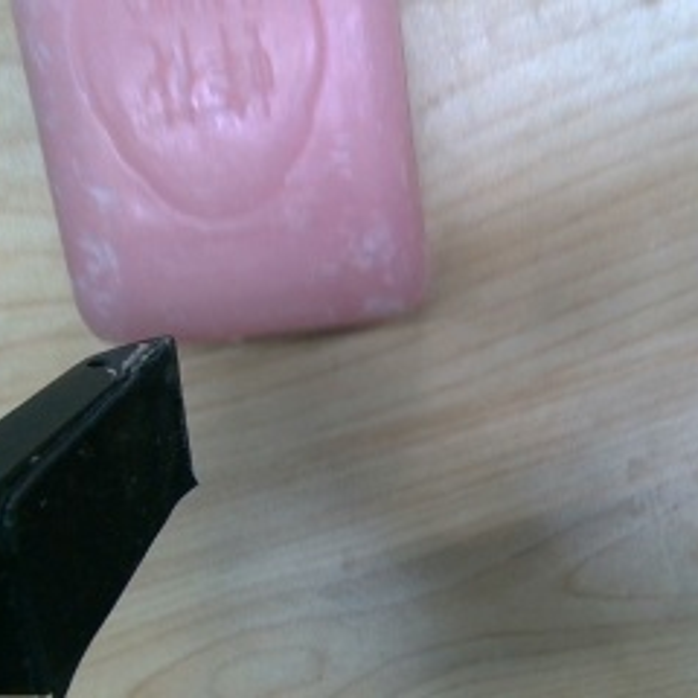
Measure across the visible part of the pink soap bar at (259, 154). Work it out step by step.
Real size ≈ 5.0 cm
Endpoints: (49, 178), (410, 137)
Size in pixels = √((410 − 49)² + (178 − 137)²) = 363 px
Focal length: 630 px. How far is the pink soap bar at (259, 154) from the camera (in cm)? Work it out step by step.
Distance from the camera = focal length × real size ÷ size in pixels = 630 × 5.0 ÷ 363 = 8.7 cm
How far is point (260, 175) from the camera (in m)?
0.086
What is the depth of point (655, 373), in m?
0.124
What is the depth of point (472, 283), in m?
0.120
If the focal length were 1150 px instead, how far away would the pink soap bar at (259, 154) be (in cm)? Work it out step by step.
Distance from the camera = focal length × real size ÷ size in pixels = 1150 × 5.0 ÷ 363 = 15.8 cm
